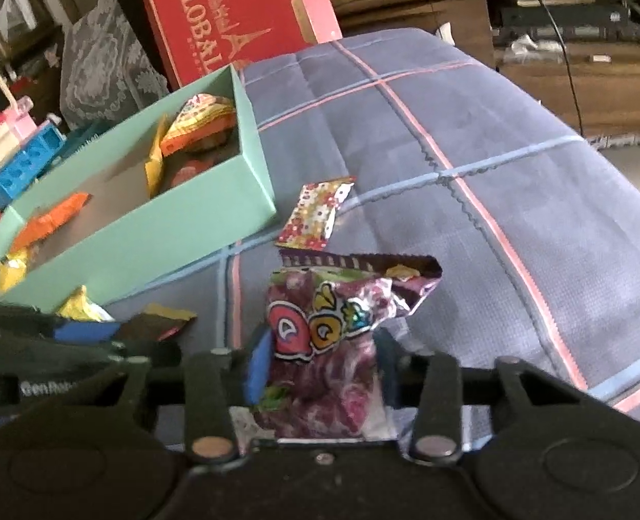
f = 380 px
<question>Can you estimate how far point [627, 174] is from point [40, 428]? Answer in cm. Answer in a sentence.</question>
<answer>I get 117.2 cm.</answer>
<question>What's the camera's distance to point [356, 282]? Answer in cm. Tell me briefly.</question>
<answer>Depth: 13.7 cm.</answer>
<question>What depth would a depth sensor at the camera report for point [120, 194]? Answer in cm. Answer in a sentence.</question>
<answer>It's roughly 38.3 cm from the lens.</answer>
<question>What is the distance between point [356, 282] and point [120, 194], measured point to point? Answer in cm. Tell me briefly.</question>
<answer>About 35.3 cm, straight-line.</answer>
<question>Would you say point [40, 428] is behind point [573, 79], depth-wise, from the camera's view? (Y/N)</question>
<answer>N</answer>
